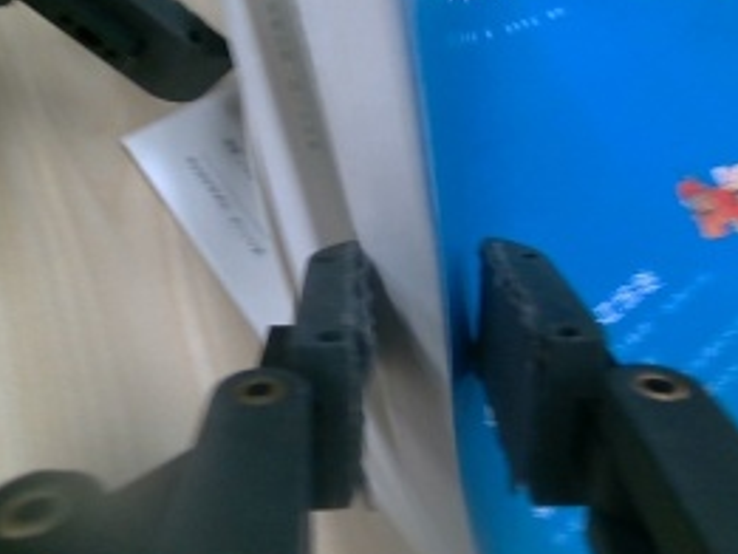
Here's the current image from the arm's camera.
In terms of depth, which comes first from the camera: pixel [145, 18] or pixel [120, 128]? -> pixel [145, 18]
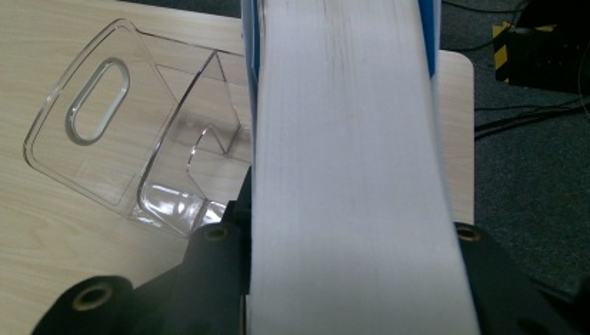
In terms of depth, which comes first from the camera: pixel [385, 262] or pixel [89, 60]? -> pixel [385, 262]
